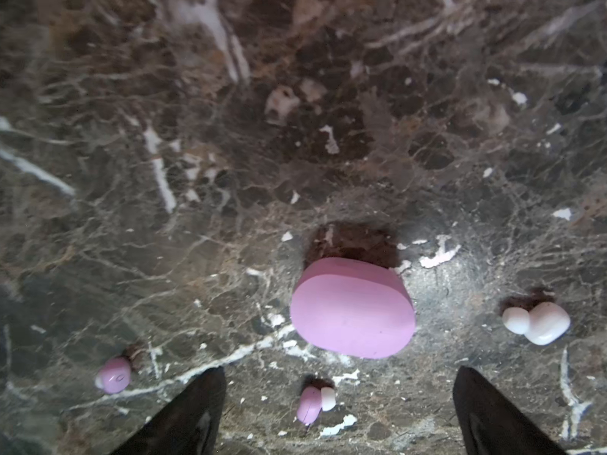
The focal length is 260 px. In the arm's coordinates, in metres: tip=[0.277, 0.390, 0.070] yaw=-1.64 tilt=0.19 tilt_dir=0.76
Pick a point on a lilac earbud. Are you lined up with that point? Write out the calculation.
Lilac earbud: at (114, 375)
Going straight down, the gripper lands at: (343, 331)
Error right in the image ~ -0.150 m
Error up in the image ~ -0.054 m
Image right, in the arm's axes = (cos(yaw), sin(yaw)) = (cos(-1.64), sin(-1.64)) = (-0.069, -0.998)
Image up, in the arm's axes = (-sin(yaw), cos(yaw)) = (0.998, -0.069)
Move = error right * image right + error up * image up = -0.150 * (-0.069, -0.998) + (-0.054) * (0.998, -0.069) = (-0.044, 0.153) m
New position = tip + move = (0.277, 0.390) + (-0.044, 0.153) = (0.233, 0.543) m
Distance to move = sqrt((-0.044)**2 + 0.153**2) = 0.159 m
Lined up (within 0.02 m)? 0.159 >= 0.02, so no
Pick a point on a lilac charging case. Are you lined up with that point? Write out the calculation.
Lilac charging case: at (352, 310)
Going straight down, the gripper lands at: (343, 331)
Error right in the image ~ 0.004 m
Error up in the image ~ 0.011 m
Image right, in the arm's axes = (cos(yaw), sin(yaw)) = (cos(-1.64), sin(-1.64)) = (-0.069, -0.998)
Image up, in the arm's axes = (-sin(yaw), cos(yaw)) = (0.998, -0.069)
Move = error right * image right + error up * image up = 0.004 * (-0.069, -0.998) + 0.011 * (0.998, -0.069) = (0.011, -0.005) m
New position = tip + move = (0.277, 0.390) + (0.011, -0.005) = (0.288, 0.385) m
Distance to move = sqrt(0.011**2 + (-0.005)**2) = 0.012 m
Lined up (within 0.02 m)? 0.012 < 0.02, so yes
